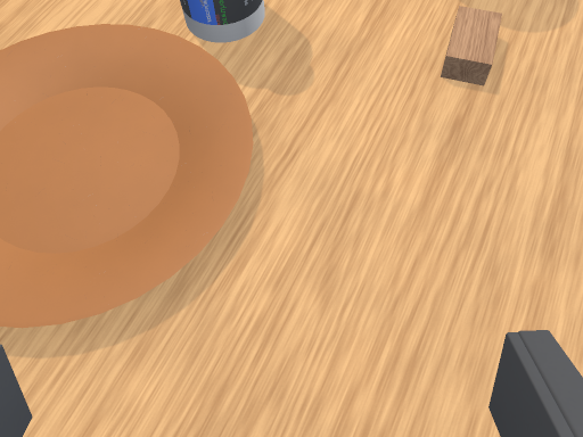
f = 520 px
nearer the camera? the block at pixel [471, 46] or pixel [67, 401]
[1] pixel [67, 401]
[2] the block at pixel [471, 46]

1

How far does the camera sit from pixel [153, 427]?
[1] 4.3 inches
[2] 2.0 inches
[3] 9.3 inches

3

Measure the straight-line distance from the block at pixel [471, 46] to pixel [103, 355].
[1] 11.0 inches
[2] 38.7 inches
[3] 72.7 inches
[4] 20.6 inches

1

Let me know the depth of pixel [142, 249].
[1] 10.6 inches
[2] 21.2 inches

1

Depth of the plate at pixel [111, 166] from the viewer?
[1] 12.1 inches
[2] 7.1 inches

1

What distance separates pixel [158, 407] from the camera?
[1] 18.6 inches
[2] 9.5 inches

2

Find the distance between pixel [47, 372] and the camera.
[1] 4.5 inches
[2] 9.9 inches

2

How far away from the viewer does pixel [103, 355] sit?
[1] 10.0 inches
[2] 5.5 inches

1

